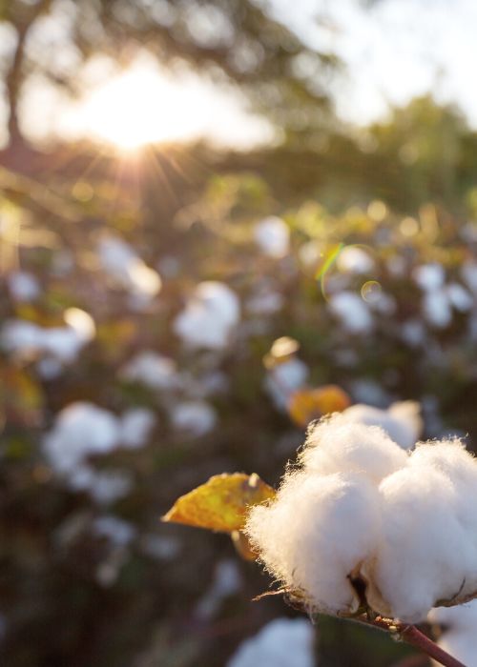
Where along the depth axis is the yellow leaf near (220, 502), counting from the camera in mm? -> approx. 404 mm
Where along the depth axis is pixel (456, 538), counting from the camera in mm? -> approx. 332 mm
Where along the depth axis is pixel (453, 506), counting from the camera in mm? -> approx. 339 mm
